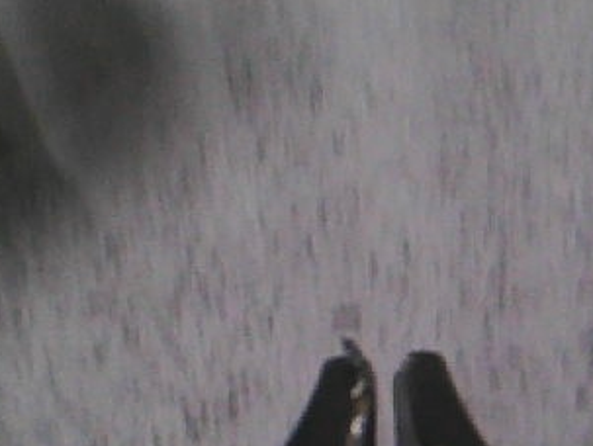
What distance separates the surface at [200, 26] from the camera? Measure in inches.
Approx. 12.6 inches.
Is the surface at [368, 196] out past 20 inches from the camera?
Nope.
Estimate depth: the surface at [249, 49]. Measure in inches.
Approx. 11.8 inches.
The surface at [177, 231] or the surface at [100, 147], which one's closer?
The surface at [177, 231].
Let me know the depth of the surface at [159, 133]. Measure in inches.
Approx. 10.5 inches.
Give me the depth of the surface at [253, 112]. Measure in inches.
Approx. 10.6 inches.
